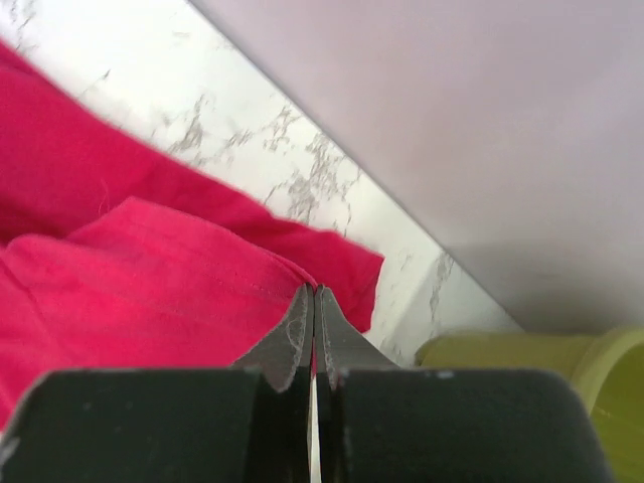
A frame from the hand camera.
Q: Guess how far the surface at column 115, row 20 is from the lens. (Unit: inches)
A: 11.3 inches.
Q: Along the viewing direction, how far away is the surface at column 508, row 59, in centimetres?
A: 20.4 centimetres.
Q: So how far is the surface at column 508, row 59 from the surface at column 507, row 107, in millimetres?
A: 30 millimetres.
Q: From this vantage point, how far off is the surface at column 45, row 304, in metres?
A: 0.211 metres.
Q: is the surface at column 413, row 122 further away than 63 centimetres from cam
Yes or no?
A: No.
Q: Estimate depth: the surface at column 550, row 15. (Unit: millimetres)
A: 177 millimetres.
